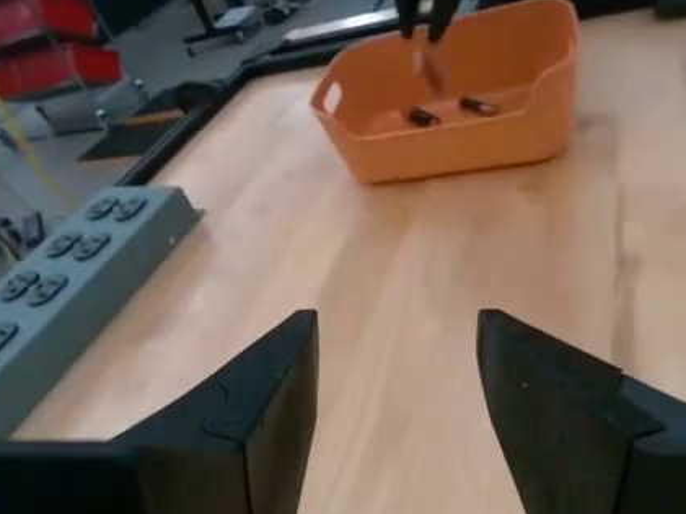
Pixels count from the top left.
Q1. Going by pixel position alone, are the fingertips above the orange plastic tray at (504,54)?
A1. No.

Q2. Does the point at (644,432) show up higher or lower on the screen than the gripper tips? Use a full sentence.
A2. The point at (644,432) is lower in the photo.

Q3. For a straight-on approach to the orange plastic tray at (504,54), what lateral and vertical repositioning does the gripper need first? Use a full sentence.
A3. Before approaching the orange plastic tray at (504,54), the arm must first move 0.119 m right and 0.057 m up.

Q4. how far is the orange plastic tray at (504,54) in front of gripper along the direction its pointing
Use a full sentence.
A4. The gripper's remaining advance to be level with the orange plastic tray at (504,54) is 0.381 m.

